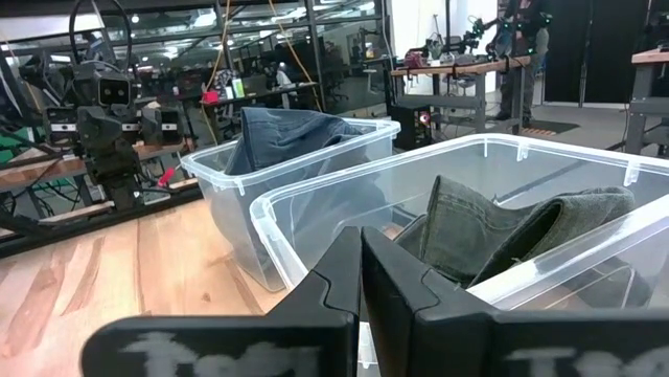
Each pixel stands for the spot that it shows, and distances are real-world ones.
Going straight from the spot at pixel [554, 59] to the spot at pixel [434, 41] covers 2.09 m.
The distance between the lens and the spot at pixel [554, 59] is 4.59 m.
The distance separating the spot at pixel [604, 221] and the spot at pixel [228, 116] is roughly 4.59 m.
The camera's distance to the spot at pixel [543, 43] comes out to 3.54 m.
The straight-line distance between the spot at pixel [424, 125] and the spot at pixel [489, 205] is 3.51 m.
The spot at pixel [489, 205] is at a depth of 0.29 m.
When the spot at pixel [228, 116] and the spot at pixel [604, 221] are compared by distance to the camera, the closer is the spot at pixel [604, 221].
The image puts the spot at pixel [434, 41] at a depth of 3.72 m.
